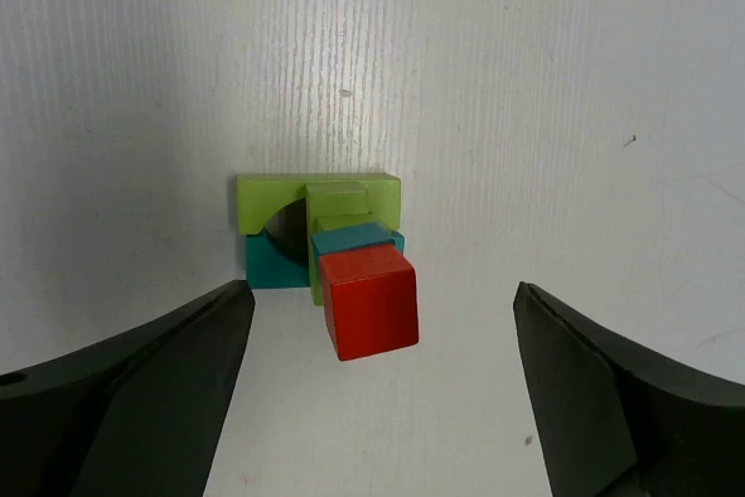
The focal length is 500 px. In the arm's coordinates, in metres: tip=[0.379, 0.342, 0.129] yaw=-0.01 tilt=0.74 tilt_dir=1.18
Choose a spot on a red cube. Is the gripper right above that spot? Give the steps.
Red cube: pixel (368, 281)
Where the gripper would land: (382, 293)
Gap right in the picture: about -0.006 m
Gap up in the picture: about 0.007 m
Picture right, in the arm's axes = (cos(yaw), sin(yaw)) = (cos(-0.01), sin(-0.01)) = (1.000, -0.010)
Picture up, in the arm's axes = (-sin(yaw), cos(yaw)) = (0.010, 1.000)
Move = gap right * picture right + gap up * picture up = -0.006 * (1.000, -0.010) + 0.007 * (0.010, 1.000) = (-0.006, 0.007) m
Goal = tip + move = (0.379, 0.342) + (-0.006, 0.007) = (0.373, 0.349) m
Distance to move = sqrt((-0.006)^2 + 0.007^2) = 0.009 m
Lined up (within 0.02 m)? 0.009 < 0.02, so yes
